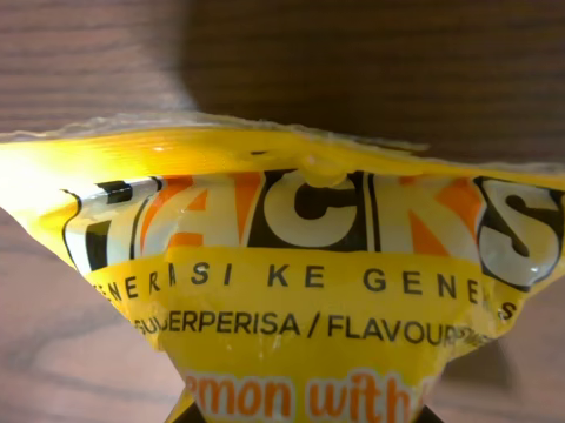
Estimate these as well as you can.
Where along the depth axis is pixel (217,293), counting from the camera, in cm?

Pixel (217,293) sits about 6.4 centimeters away.

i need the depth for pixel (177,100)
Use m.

About 0.106 meters from the camera.

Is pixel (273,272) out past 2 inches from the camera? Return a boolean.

True

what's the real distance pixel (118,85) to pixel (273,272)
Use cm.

That's roughly 7.5 centimeters.

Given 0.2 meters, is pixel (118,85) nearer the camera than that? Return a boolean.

True

